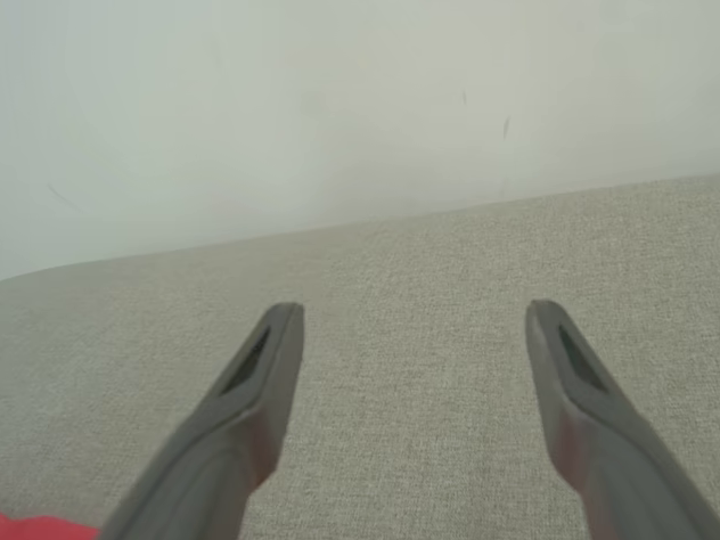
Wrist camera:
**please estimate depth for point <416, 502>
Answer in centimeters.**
22.5

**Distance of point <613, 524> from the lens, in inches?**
2.6

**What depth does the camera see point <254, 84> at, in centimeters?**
56.1

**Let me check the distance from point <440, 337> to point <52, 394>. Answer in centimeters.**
25.4

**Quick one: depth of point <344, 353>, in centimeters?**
31.0

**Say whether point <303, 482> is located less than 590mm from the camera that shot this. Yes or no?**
yes

